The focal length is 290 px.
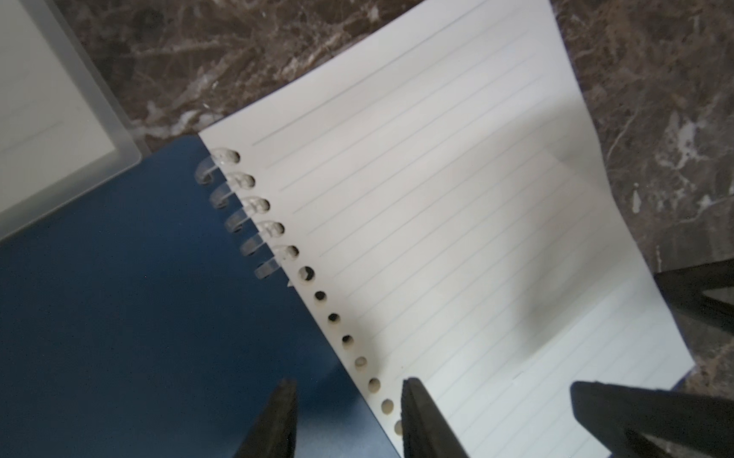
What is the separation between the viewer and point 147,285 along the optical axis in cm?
9.7

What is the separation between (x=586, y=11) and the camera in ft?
0.504

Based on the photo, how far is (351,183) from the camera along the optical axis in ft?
0.382

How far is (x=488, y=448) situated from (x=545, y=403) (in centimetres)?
3.3

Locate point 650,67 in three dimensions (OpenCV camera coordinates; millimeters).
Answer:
(149, -80, 164)

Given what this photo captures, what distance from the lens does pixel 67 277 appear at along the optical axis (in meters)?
0.092

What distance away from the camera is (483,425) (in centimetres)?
12.7

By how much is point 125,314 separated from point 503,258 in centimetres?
15.0

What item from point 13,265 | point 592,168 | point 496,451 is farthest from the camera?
point 592,168

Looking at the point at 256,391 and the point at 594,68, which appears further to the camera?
the point at 594,68

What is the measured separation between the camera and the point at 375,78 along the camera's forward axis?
12.1 cm

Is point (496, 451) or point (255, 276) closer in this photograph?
point (255, 276)

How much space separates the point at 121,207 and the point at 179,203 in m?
0.019

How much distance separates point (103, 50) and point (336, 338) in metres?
0.131

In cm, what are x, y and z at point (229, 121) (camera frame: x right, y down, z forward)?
(-5.2, -3.8, 10.5)

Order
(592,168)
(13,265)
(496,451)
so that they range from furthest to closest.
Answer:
(592,168), (496,451), (13,265)

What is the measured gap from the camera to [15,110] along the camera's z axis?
0.087m

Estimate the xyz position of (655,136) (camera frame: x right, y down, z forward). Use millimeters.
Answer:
(152, -46, 163)

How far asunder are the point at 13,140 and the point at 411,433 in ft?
0.503

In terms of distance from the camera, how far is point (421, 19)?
12.8 centimetres

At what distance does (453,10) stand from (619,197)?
12.0cm

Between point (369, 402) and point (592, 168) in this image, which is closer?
point (369, 402)

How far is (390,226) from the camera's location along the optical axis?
4.64 inches
